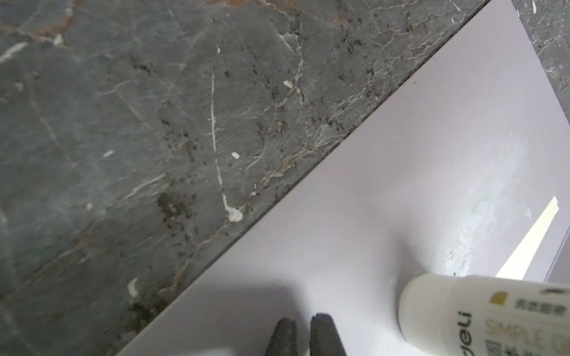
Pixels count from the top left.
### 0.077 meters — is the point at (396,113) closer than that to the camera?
No.

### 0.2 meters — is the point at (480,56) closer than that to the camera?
Yes.

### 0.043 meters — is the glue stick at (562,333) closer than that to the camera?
No.

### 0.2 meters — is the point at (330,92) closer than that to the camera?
Yes.

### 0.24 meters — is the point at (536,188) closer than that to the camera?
Yes.

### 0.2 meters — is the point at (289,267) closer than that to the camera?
Yes.

